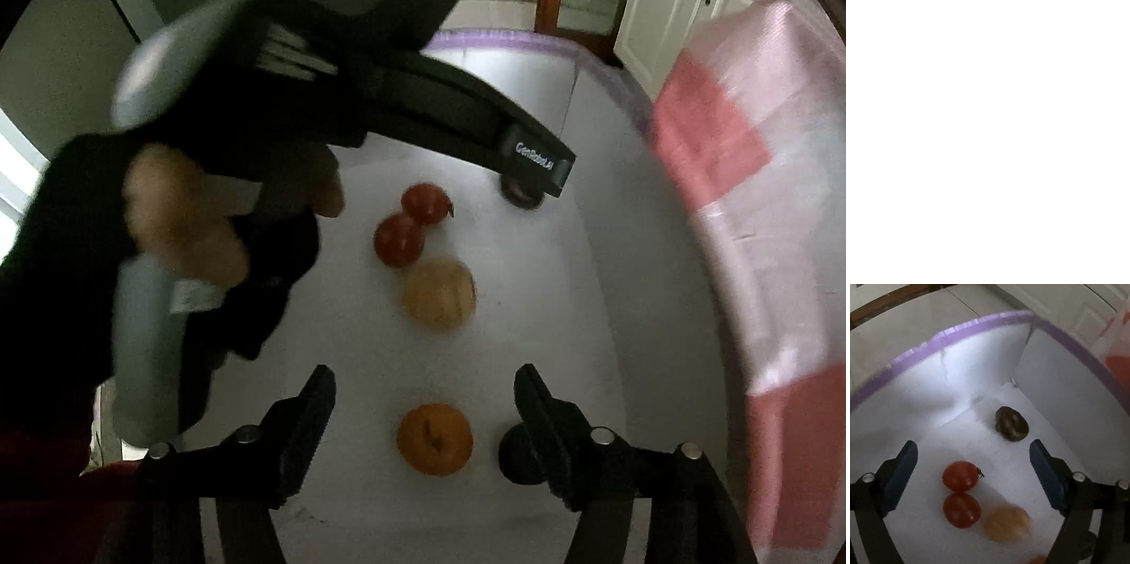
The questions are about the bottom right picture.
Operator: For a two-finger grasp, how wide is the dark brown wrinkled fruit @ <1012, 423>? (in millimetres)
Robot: 41 mm
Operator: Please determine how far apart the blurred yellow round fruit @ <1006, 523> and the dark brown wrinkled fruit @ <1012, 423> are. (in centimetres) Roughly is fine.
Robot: 10 cm
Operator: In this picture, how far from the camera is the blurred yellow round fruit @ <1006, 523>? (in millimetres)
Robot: 134 mm
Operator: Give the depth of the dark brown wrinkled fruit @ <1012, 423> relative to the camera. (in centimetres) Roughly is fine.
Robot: 17 cm
